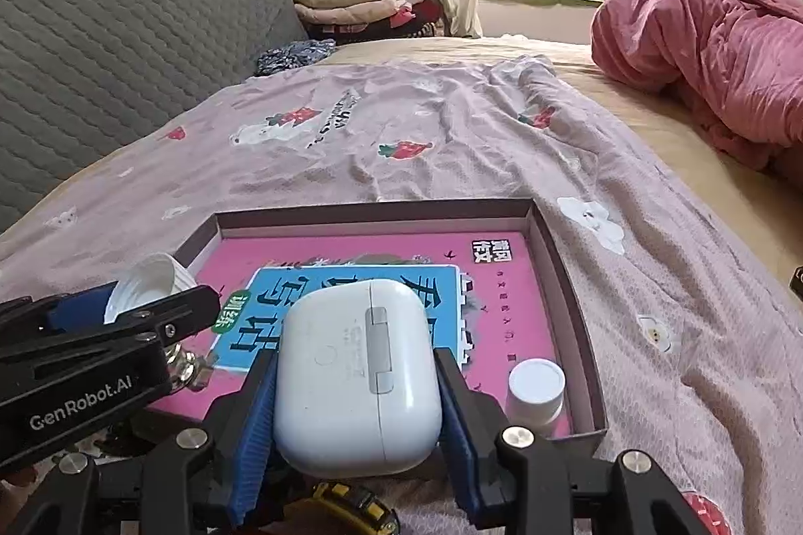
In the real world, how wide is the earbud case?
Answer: 1.6 inches, roughly.
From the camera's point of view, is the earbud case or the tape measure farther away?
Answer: I think the tape measure.
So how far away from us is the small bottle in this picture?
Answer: Around 6.1 inches.
